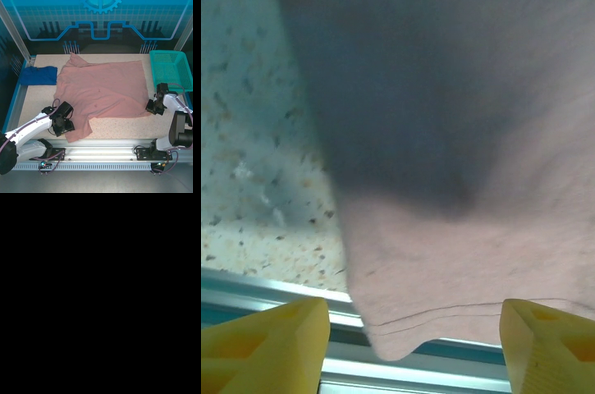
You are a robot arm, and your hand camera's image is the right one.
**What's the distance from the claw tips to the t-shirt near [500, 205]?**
approximately 5.0 centimeters

